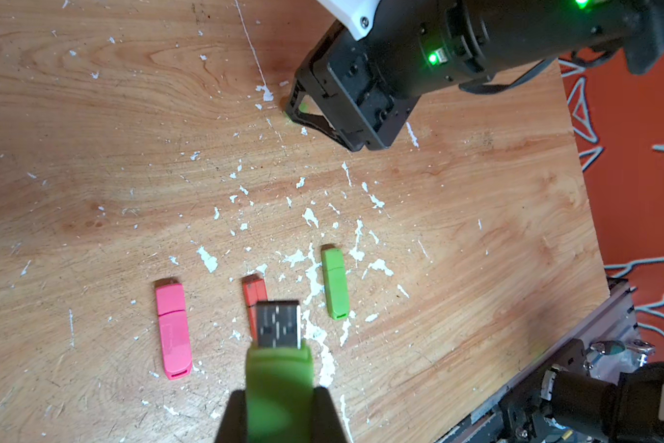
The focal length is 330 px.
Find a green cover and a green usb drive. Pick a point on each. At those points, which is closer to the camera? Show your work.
Green cover: at (279, 368), depth ≈ 8.4 cm
Green usb drive: at (334, 272), depth ≈ 29.0 cm
Depths: 8.4 < 29.0
Answer: green cover
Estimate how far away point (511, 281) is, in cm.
42.3
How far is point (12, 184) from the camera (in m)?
0.199
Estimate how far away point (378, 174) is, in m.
0.335
